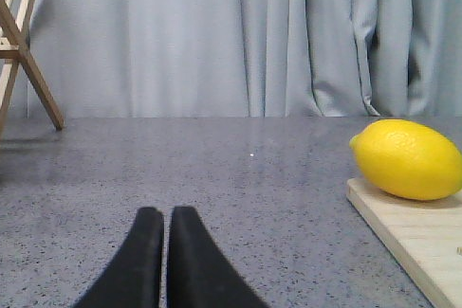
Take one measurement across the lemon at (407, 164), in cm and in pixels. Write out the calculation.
Actual size ≈ 6.2 cm
Endpoints: (398, 195), (421, 124)
Size in the image = √((421 − 398)² + (195 − 124)²) = 75 px
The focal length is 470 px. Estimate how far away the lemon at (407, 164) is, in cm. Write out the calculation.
Distance from the camera = focal length × actual size / size in the image = 470 × 6.2 / 75 = 38.9 cm
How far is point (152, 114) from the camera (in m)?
0.802
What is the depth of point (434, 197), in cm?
37.8
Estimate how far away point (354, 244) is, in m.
0.365
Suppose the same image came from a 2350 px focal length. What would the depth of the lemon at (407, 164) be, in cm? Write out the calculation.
Distance from the camera = focal length × actual size / size in the image = 2350 × 6.2 / 75 = 194.3 cm
